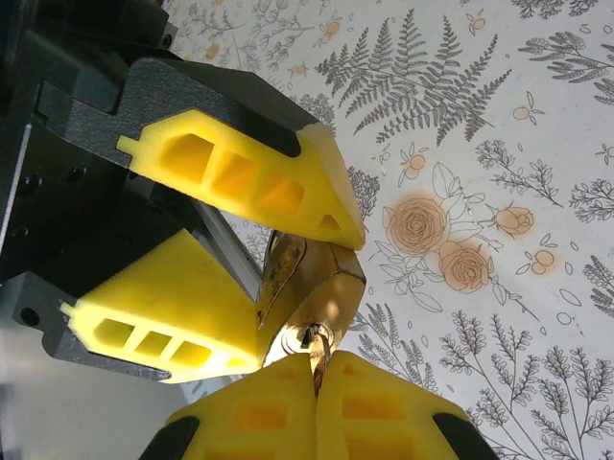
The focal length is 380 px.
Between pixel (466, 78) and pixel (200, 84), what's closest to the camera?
pixel (200, 84)
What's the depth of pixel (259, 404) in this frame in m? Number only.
0.07
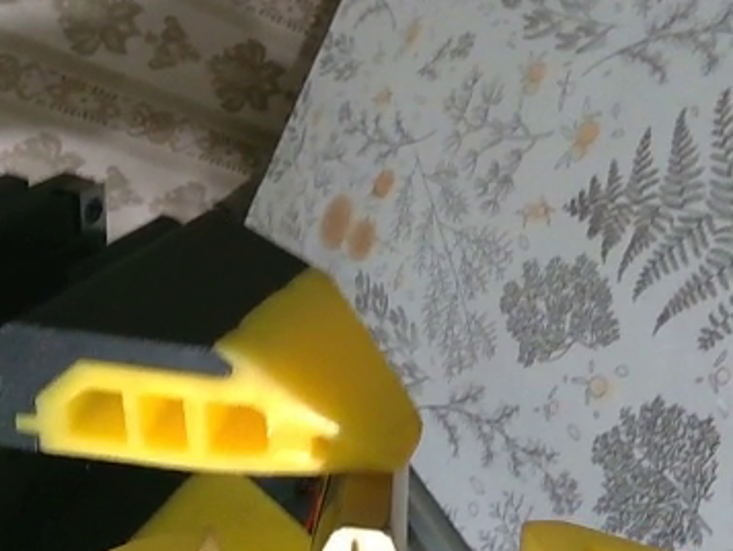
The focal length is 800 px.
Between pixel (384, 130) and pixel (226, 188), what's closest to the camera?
pixel (384, 130)
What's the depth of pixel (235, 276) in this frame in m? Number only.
0.15
